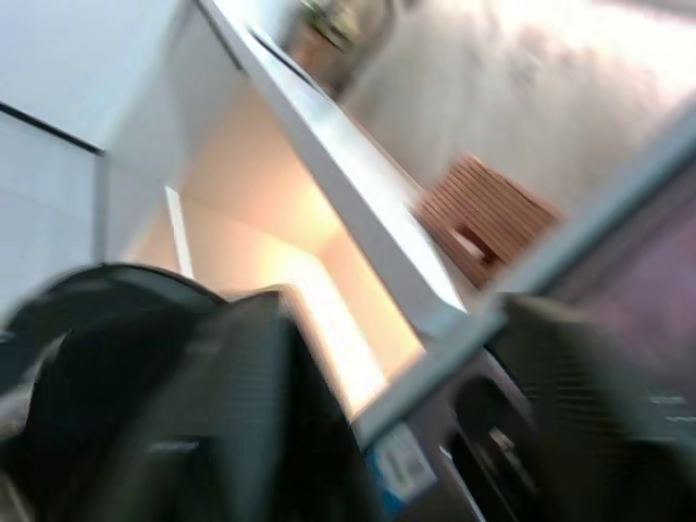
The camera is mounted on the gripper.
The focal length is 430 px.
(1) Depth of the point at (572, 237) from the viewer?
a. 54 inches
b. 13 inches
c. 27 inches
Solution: b
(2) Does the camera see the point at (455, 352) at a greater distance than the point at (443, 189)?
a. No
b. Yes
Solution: a
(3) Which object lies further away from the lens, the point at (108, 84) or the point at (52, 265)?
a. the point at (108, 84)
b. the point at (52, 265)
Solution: a
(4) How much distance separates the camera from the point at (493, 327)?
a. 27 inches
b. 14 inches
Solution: b
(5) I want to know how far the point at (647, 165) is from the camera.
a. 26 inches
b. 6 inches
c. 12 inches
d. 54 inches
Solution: c
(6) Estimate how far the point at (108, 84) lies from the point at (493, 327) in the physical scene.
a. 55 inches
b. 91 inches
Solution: a
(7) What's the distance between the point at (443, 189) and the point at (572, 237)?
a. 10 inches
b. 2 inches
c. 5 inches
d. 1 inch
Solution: a
